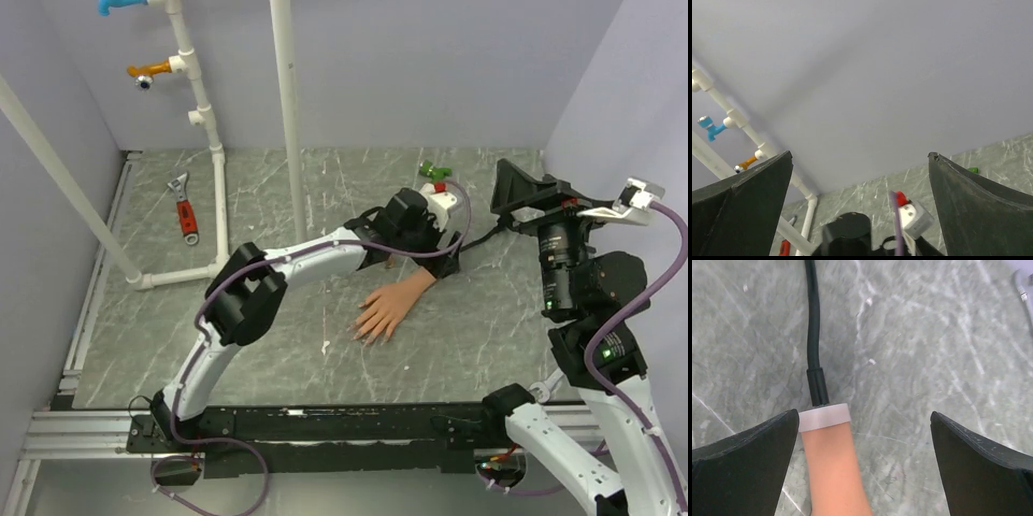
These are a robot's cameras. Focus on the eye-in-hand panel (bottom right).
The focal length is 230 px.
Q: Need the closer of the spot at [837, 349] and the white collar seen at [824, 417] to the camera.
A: the white collar seen at [824, 417]
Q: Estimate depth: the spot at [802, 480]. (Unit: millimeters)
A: 229 mm
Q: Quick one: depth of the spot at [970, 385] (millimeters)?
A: 296 mm
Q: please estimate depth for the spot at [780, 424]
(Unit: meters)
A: 0.122 m
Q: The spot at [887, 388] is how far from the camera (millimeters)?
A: 266 mm
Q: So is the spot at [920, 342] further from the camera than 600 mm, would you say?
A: no
